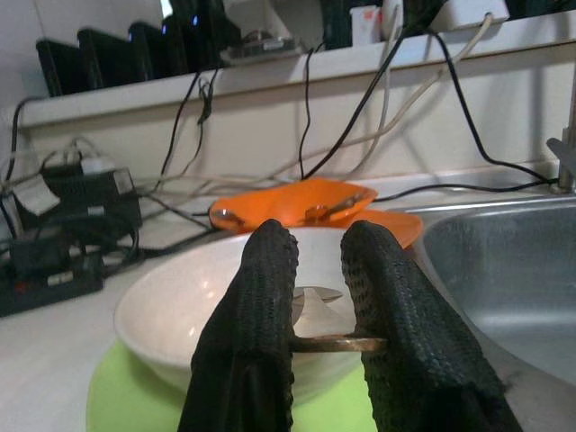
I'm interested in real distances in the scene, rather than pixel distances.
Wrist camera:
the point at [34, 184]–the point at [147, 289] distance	43.0 cm.
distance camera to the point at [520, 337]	47.8 cm.
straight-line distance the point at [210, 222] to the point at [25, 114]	39.6 cm.
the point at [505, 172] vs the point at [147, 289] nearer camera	The point at [147, 289].
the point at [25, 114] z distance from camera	63.3 cm.
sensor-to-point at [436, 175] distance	57.2 cm.
